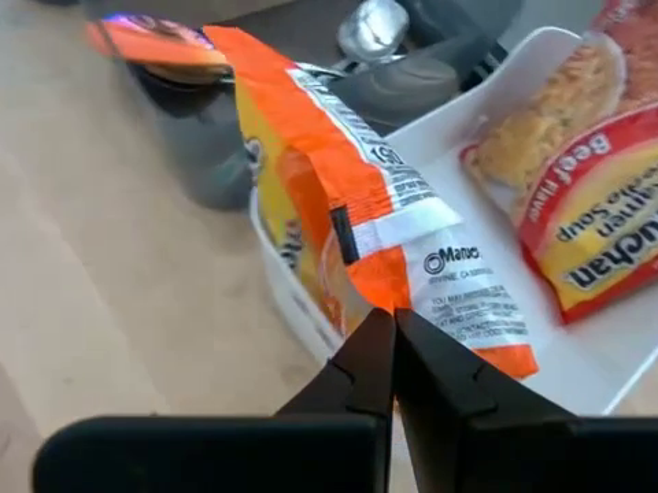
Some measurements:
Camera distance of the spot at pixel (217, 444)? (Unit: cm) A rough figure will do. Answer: 4 cm
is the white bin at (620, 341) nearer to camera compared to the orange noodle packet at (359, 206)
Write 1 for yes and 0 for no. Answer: 0
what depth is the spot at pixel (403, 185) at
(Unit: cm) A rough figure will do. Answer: 11 cm
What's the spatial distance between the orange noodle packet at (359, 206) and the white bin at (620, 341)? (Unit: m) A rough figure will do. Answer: 0.14 m
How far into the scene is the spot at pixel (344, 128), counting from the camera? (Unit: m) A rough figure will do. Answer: 0.12 m
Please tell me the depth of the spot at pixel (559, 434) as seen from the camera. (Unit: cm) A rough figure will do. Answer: 4 cm
